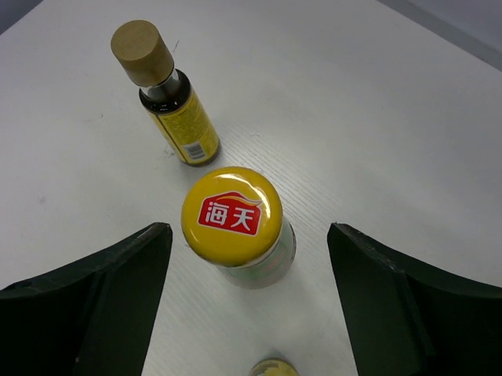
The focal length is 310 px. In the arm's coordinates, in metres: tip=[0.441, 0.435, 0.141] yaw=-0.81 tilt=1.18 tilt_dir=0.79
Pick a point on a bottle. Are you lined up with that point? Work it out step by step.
Bottle: pixel (168, 97)
Going straight down, the gripper lands at: (248, 229)
Offset right in the image ≈ -0.056 m
Offset up in the image ≈ 0.093 m
Image right, in the arm's axes = (cos(yaw), sin(yaw)) = (cos(-0.81), sin(-0.81)) = (0.689, -0.724)
Image up, in the arm's axes = (-sin(yaw), cos(yaw)) = (0.724, 0.689)
Move = offset right × image right + offset up × image up = -0.056 × (0.689, -0.724) + 0.093 × (0.724, 0.689) = (0.029, 0.105) m
Goal = tip + move = (0.441, 0.435) + (0.029, 0.105) = (0.470, 0.540) m
Length of the move = √(0.029² + 0.105²) = 0.109 m
Lined up (within 0.02 m)? 0.109 ≥ 0.02, so no
